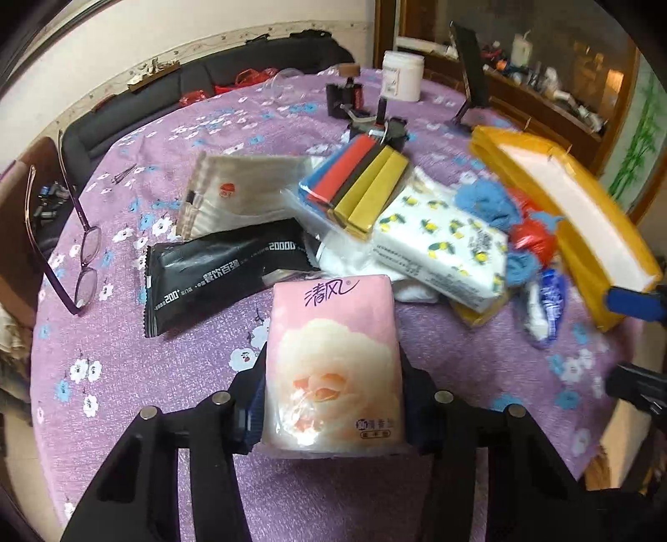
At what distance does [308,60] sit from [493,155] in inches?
56.97

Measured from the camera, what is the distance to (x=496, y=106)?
0.734 metres

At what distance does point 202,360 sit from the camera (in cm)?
14.3

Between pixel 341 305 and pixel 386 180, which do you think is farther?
pixel 386 180

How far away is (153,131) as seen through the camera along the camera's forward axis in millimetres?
395

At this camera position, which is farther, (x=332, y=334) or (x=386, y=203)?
(x=386, y=203)

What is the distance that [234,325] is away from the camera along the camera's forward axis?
0.518 feet

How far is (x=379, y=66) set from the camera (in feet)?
4.124

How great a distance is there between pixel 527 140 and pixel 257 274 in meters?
0.472

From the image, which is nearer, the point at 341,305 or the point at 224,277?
the point at 341,305

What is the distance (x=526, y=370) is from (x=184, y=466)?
8.98 inches

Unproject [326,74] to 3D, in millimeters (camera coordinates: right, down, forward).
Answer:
(-16, -570, 541)

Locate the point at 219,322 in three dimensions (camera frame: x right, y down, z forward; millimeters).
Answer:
(-76, 28, 159)

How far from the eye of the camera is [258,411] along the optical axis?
0.253 ft

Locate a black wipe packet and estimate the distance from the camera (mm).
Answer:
[225,267], 147 mm

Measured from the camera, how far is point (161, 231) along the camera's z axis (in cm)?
20.9

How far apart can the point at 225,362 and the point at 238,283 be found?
5.1 centimetres

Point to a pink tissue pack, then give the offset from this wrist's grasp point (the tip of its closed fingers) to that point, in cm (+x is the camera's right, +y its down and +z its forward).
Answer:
[334,363], offset (0.1, -0.5, -4.2)

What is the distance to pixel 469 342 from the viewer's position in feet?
0.492
